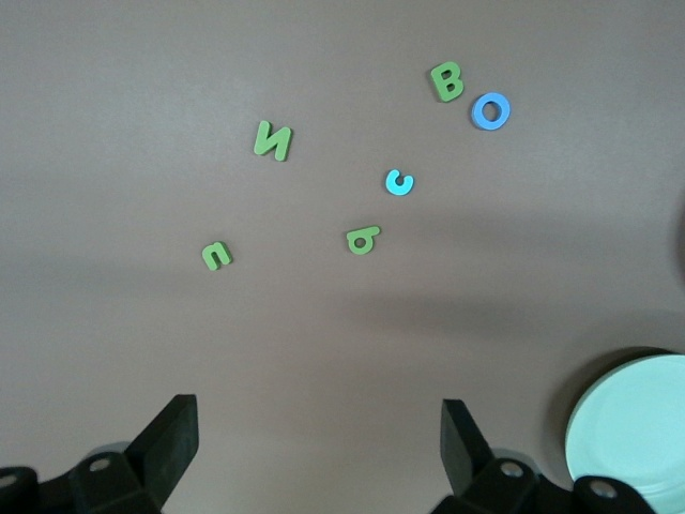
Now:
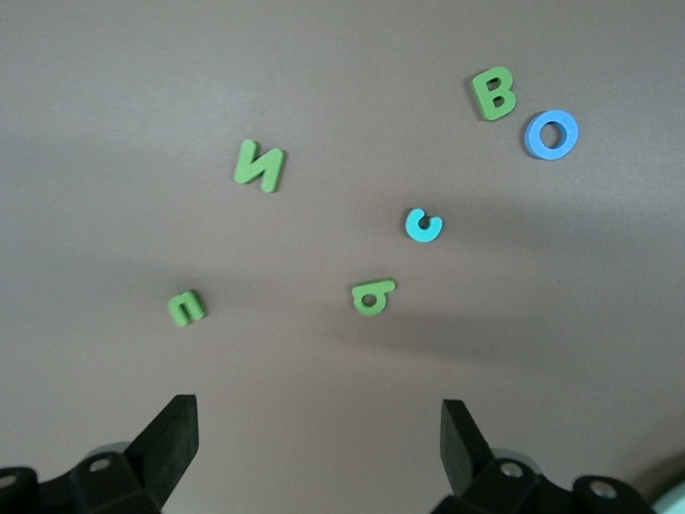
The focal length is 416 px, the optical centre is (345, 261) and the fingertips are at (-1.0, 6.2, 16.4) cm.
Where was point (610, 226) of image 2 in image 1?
[538, 180]
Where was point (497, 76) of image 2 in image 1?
[448, 69]
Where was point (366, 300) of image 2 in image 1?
[358, 242]
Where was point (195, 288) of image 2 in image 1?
[223, 239]
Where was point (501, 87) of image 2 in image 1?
[452, 76]
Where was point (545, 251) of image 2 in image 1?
[492, 200]
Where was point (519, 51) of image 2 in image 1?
[464, 50]
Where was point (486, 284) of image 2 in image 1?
[449, 227]
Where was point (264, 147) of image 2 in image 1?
[276, 126]
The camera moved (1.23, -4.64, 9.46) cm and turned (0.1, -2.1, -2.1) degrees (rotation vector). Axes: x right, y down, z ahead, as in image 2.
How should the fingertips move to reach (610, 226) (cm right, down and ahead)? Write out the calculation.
Same point in image 1: (538, 180)
Lens distortion: small
Corrected for the turn = (538, 180) rotated by (-0.1, 2.1, 2.1) degrees = (560, 187)
Shift in x = 560 - 610 = -50 px
Pixels from centre = 560 - 345 = 215 px
Depth = (focal length * move right - pixels from centre * move ahead) / shift = (416 * 1.23 - 215 * 9.46) / (-50) = (511.68 - 2033.9) / (-50) = -1522.22 / (-50) = 30.4 cm
Right of the camera ≈ 19.6 cm
Down from the camera ≈ -2.6 cm
Offset = (right, down, depth) - fingertips = (19.6, -2.6, 30.4) - (-1.0, 6.2, 16.4) = (20.6, -8.8, 14.0) cm
Between the fingers? no
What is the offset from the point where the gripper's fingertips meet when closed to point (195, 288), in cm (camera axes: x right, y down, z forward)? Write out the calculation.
Same point in image 1: (223, 239)
Lens distortion: small
Corrected for the turn = (223, 239) rotated by (-0.1, 2.1, 2.1) degrees = (240, 236)
Shift in y = 236 - 288 = -52 px
Pixels from centre = 236 - 261 = -25 px
Depth = (focal length * move down - pixels from centre * move ahead) / shift = (416 * (-4.64) - (-25) * 9.46) / (-52) = (-1930.24 - (-236.5)) / (-52) = -1693.74 / (-52) = 32.6 cm
Right of the camera = (x - centre x) * depth / focal length = (195 - 345) * 32.6 / 416 = -11.8 cm
Down from the camera = (y - centre y) * depth / focal length = (288 - 261) * 32.6 / 416 = 2.1 cm
Offset = (right, down, depth) - fingertips = (-11.8, 2.1, 32.6) - (-1.0, 6.2, 16.4) = (-10.8, -4.1, 16.2) cm
Between the fingers? no
